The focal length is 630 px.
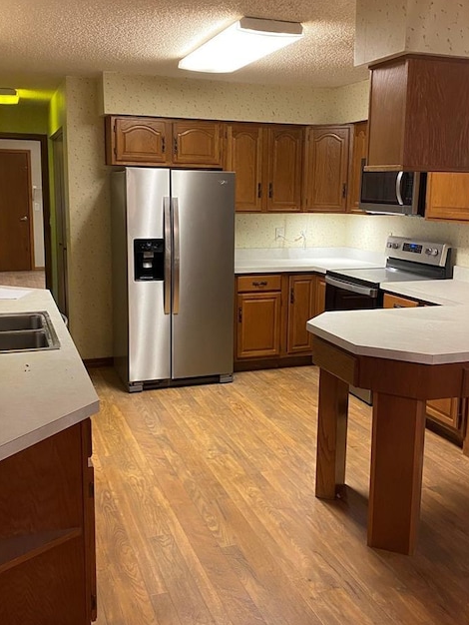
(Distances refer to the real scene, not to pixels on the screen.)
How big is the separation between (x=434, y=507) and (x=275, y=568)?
96 centimetres

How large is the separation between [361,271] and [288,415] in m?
1.35

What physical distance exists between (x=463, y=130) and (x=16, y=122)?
6.11 m

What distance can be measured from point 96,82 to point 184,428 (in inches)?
115

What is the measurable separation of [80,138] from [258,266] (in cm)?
180

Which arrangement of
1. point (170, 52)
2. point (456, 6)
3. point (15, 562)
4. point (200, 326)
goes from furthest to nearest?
point (200, 326) > point (170, 52) > point (456, 6) > point (15, 562)

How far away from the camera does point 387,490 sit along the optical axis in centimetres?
275

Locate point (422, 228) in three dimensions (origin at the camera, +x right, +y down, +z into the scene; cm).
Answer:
(147, -66, 490)

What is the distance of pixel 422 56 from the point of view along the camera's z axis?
2598 mm

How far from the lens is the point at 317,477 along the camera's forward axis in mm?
3244

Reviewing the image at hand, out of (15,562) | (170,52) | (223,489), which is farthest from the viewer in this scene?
(170,52)

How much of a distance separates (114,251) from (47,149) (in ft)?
9.31

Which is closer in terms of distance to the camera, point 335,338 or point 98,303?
point 335,338

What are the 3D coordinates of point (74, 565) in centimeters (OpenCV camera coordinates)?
(-51, 80, 203)

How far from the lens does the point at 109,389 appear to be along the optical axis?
4.95 meters

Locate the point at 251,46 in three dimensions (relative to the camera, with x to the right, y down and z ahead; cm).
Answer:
(10, -152, 359)

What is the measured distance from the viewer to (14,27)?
352 centimetres

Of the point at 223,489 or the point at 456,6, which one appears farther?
the point at 223,489

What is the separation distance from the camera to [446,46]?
2.58 metres

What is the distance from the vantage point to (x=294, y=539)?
9.39 ft

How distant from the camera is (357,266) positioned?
5.39 m

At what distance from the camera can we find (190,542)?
2837mm

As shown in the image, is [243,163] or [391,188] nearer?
[391,188]
